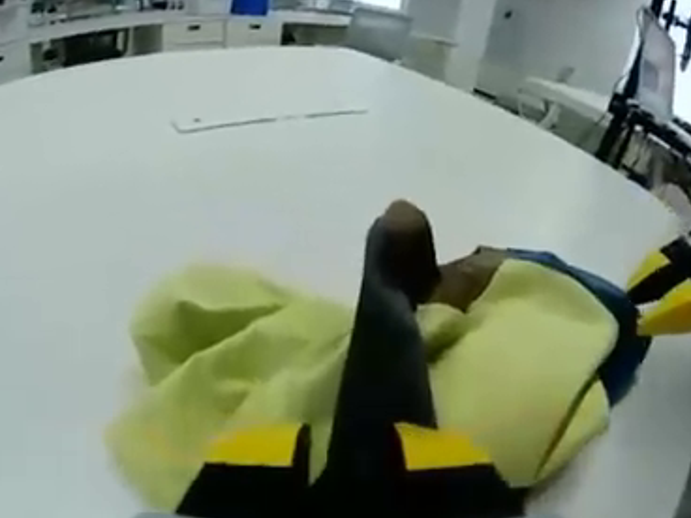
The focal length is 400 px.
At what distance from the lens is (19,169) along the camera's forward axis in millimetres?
320

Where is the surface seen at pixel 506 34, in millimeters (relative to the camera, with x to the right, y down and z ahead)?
(2174, -3037, 4422)

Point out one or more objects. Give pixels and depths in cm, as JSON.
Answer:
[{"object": "white table", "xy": [8, 233], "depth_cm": 24.1}, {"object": "thin pale strip", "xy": [261, 119], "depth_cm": 49.8}, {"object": "garment", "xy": [477, 365], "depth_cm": 16.1}]

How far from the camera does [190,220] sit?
296 mm

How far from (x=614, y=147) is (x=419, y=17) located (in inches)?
162.10

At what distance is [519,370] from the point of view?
6.19 inches

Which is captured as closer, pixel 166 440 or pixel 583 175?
pixel 166 440

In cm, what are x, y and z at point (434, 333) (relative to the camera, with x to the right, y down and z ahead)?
(3.8, 3.2, 16.4)

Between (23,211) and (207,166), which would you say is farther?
(207,166)

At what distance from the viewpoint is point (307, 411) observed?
130mm

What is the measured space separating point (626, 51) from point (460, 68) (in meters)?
2.195

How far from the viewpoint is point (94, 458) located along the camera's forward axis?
139mm

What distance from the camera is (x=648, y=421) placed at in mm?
198

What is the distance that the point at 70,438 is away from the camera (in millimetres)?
142

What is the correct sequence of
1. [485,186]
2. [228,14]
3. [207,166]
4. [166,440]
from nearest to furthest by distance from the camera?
[166,440], [207,166], [485,186], [228,14]

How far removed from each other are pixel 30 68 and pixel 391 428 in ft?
8.082

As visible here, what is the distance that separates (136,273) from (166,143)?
0.227 m

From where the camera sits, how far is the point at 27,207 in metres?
0.272
